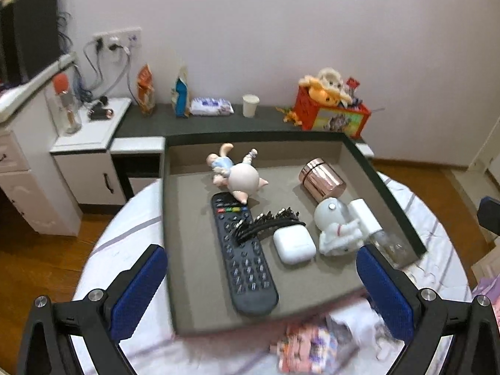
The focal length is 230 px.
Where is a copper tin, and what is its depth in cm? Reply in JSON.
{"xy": [321, 179], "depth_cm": 29.0}
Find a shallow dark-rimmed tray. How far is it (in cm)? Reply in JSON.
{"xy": [367, 177], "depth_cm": 31.3}
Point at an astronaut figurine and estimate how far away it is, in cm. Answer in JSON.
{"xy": [334, 229], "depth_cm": 23.8}
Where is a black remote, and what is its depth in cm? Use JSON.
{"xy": [242, 251], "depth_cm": 22.4}
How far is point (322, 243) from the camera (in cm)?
24.6
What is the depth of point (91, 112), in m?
0.760
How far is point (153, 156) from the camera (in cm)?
80.9
